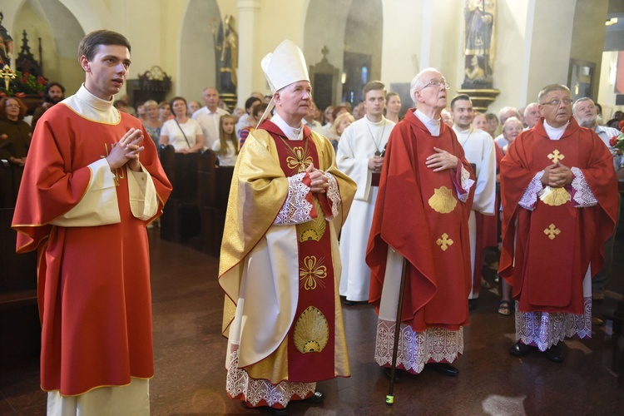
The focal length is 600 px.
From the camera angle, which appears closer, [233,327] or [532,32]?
[233,327]

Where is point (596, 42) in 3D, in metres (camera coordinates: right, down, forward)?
(4.42, -2.56, 9.25)

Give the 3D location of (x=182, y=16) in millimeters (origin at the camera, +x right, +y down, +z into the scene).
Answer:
(-3487, -5169, 16062)

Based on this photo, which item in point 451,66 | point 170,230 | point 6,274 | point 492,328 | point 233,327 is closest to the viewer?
point 233,327

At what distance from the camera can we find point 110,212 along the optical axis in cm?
265

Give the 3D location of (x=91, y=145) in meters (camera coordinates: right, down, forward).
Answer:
(-0.99, -0.28, 2.67)

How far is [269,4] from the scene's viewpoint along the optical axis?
534 inches

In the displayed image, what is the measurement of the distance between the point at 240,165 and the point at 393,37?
8364 mm

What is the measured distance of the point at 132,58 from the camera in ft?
52.0

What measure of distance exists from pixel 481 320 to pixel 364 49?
9.43 metres

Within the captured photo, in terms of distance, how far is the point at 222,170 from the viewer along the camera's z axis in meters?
7.28

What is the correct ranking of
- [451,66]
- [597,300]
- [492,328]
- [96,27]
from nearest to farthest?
[492,328], [597,300], [451,66], [96,27]

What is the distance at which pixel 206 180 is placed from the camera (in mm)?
7547

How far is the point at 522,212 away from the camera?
4.44 m

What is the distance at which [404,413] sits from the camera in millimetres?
3377

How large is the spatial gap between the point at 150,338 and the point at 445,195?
78.9 inches

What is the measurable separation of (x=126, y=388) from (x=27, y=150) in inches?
165

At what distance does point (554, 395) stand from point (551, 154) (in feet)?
5.55

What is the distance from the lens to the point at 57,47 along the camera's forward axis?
2020cm

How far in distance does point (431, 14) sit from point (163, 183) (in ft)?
25.3

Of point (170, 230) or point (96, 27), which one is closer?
point (170, 230)

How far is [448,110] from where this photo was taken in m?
7.51

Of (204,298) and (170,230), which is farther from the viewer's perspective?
(170,230)
